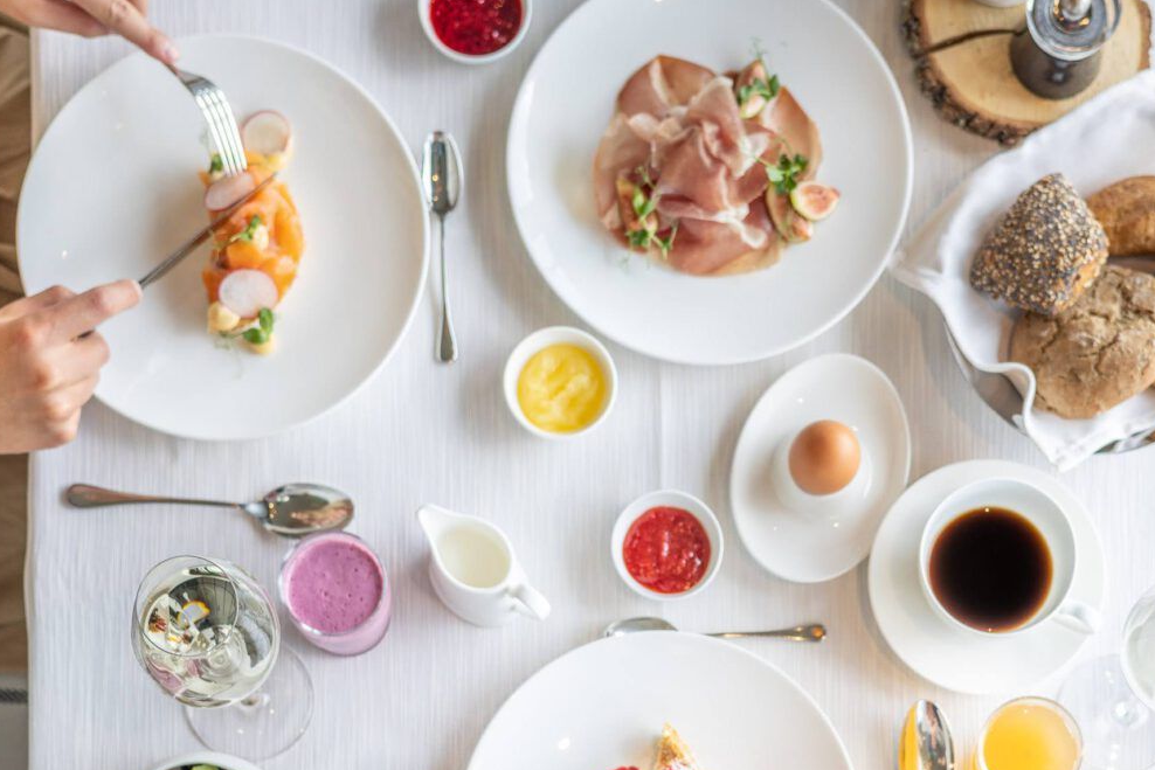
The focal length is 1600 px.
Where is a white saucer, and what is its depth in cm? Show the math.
Pixel: (963, 645)
Opposite edges: (887, 514), (1060, 674)
Size in the image = sqrt((1060 - 887)**2 + (674 - 514)**2) = 236 px
Real size ~ 15.7 cm
Depth = focal length * real size / size in the image = 1600 * 15.7 / 236 = 106.4 cm
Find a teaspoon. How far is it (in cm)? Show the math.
Pixel: (267, 510)
Opposite edges: (68, 496), (353, 512)
Size in the image = sqrt((353 - 68)**2 + (512 - 496)**2) = 285 px
Real size ~ 18.7 cm
Depth = focal length * real size / size in the image = 1600 * 18.7 / 285 = 105.0 cm
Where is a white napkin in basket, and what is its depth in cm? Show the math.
Pixel: (1091, 167)
Opposite edges: (1026, 437), (1101, 94)
Size in the image = sqrt((1101 - 1026)**2 + (437 - 94)**2) = 351 px
Real size ~ 23.2 cm
Depth = focal length * real size / size in the image = 1600 * 23.2 / 351 = 105.8 cm
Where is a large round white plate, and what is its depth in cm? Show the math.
Pixel: (158, 208)
Opposite edges: (57, 117), (391, 349)
Size in the image = sqrt((391 - 57)**2 + (349 - 117)**2) = 407 px
Real size ~ 26.4 cm
Depth = focal length * real size / size in the image = 1600 * 26.4 / 407 = 103.8 cm
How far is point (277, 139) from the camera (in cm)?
104.7
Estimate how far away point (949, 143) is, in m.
1.104
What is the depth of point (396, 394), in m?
1.069
